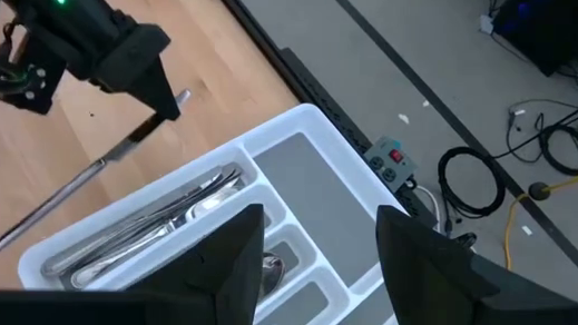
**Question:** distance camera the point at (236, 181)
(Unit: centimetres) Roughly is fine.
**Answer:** 47 cm

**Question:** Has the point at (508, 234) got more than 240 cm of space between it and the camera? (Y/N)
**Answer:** N

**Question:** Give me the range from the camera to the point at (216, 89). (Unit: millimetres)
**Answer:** 541 mm

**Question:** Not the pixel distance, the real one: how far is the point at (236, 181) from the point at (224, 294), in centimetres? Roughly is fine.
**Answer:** 41 cm

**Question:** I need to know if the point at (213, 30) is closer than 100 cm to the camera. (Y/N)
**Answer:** Y

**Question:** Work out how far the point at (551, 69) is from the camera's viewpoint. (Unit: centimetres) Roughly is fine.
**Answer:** 207 cm

